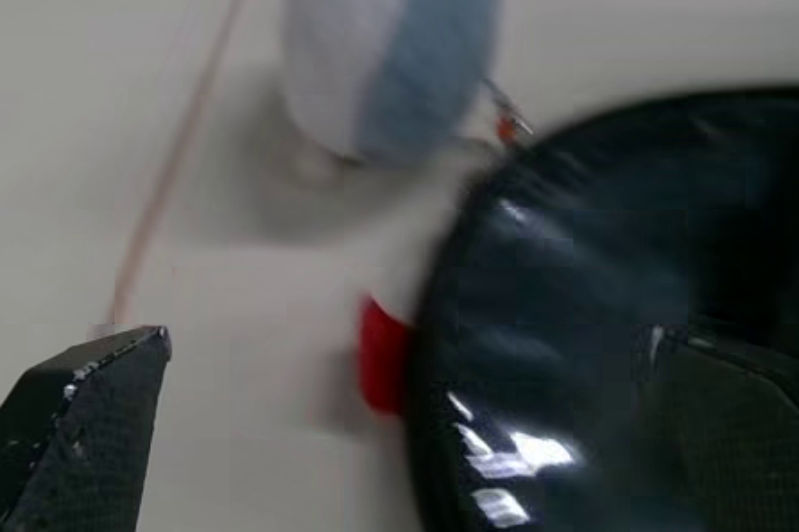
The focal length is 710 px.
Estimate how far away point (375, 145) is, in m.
0.187
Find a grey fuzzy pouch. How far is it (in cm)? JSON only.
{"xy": [389, 9], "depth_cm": 16.6}
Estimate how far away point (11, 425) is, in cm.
6.8
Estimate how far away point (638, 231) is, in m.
0.173
